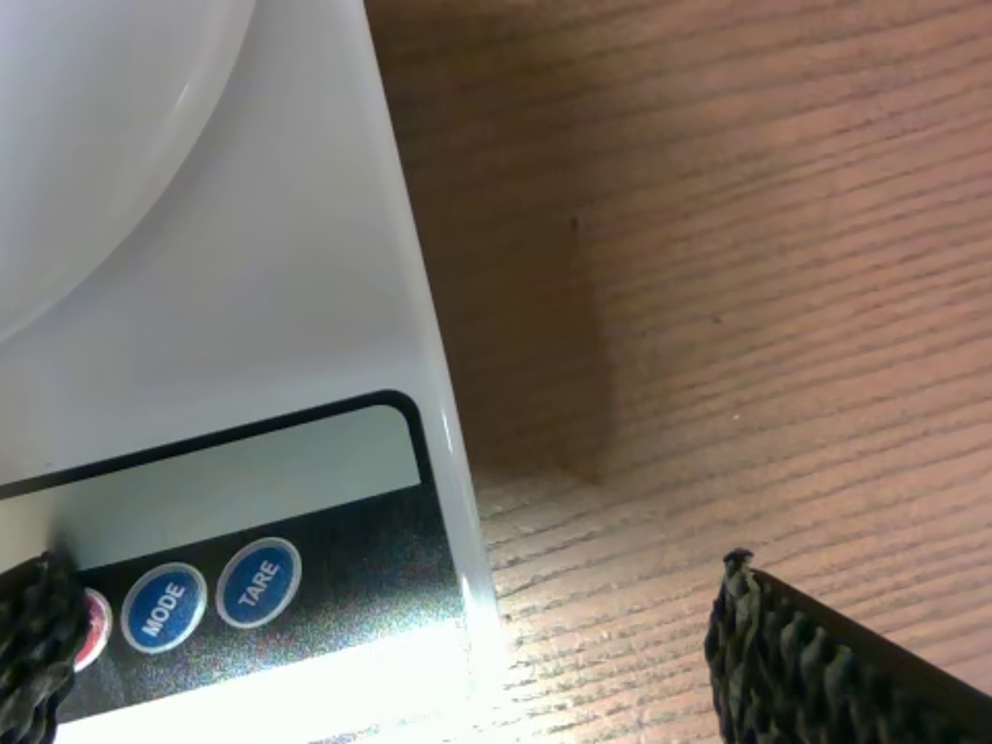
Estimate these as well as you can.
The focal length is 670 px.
**Given the wrist camera frame, should the end effector be moved up or down to point directly at the scale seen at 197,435?**
up

**Alignment to the TARE button seen at 261,575, two components please: lateral and vertical. Use cm.**
left 2.0 centimeters, up 0.2 centimeters

**How far sideways must you move the gripper to be aligned with the scale? Use cm.**
left 2.7 centimeters

